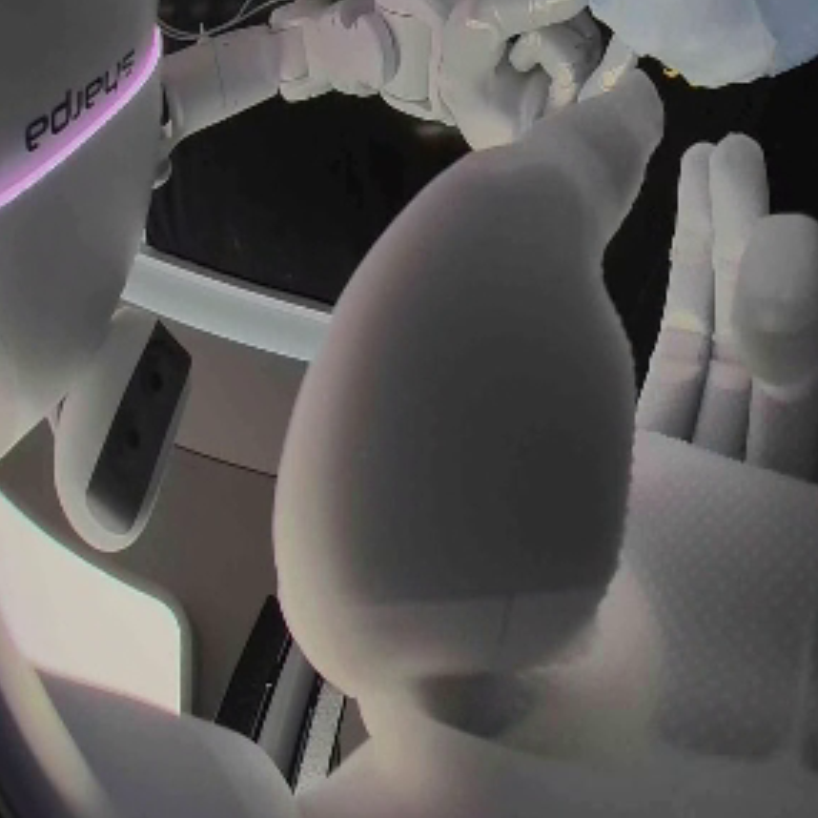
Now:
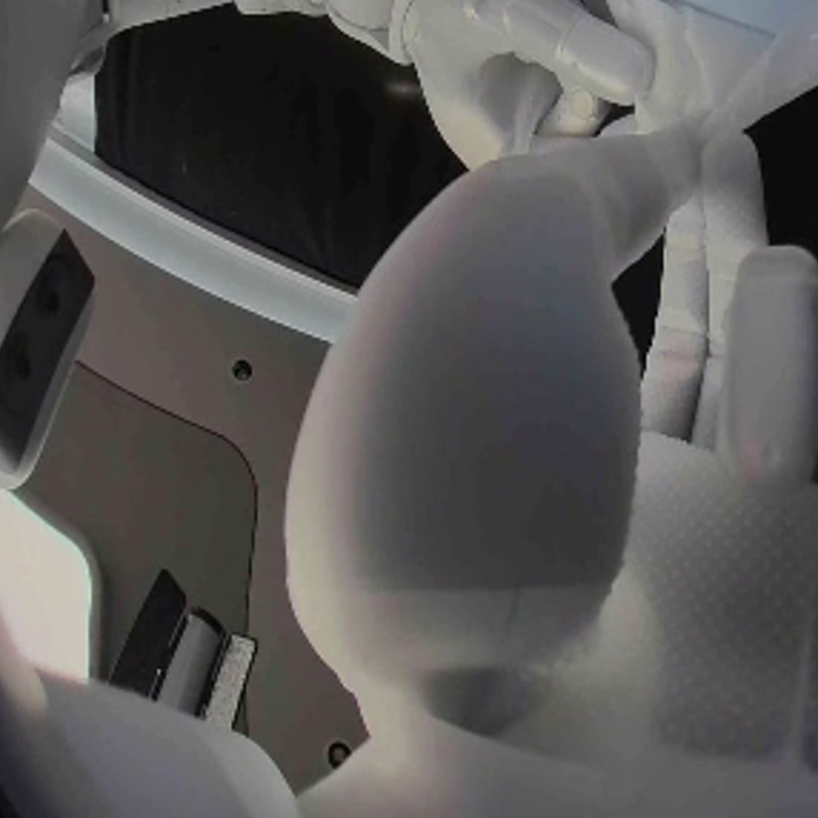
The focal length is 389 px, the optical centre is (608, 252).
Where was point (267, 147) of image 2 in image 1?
[313, 209]
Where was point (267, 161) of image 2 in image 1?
[315, 222]
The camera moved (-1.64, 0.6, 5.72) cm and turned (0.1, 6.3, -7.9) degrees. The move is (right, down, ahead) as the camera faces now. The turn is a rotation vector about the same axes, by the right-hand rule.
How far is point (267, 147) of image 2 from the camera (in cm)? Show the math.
Same point in image 1: (313, 209)
Lens distortion: too large to triangulate
Depth by eye ≈ 100.2 cm
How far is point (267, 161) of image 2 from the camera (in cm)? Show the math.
Same point in image 1: (315, 222)
Lens distortion: too large to triangulate
Depth by eye ≈ 102.7 cm
